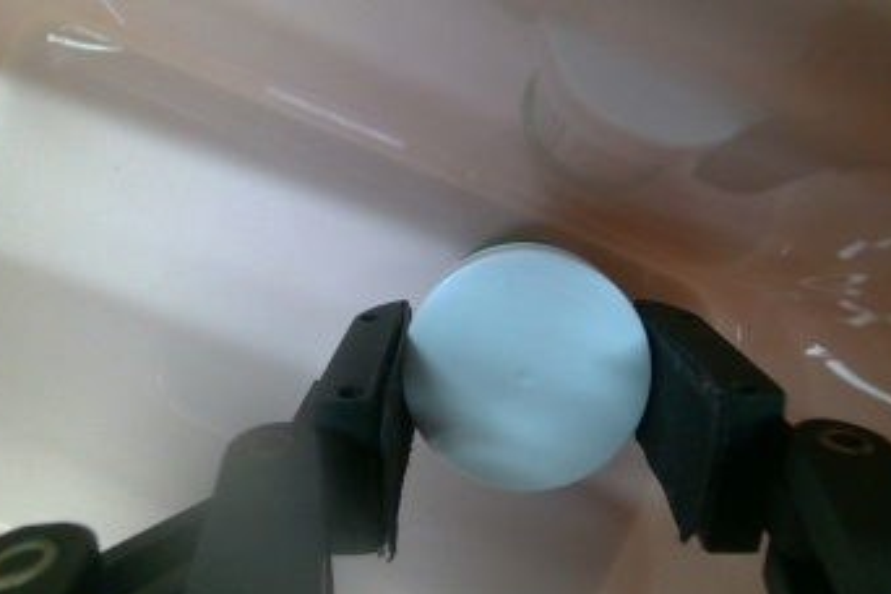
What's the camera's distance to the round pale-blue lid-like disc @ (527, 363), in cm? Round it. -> 9 centimeters.
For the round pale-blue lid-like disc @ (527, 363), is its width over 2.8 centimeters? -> Yes.
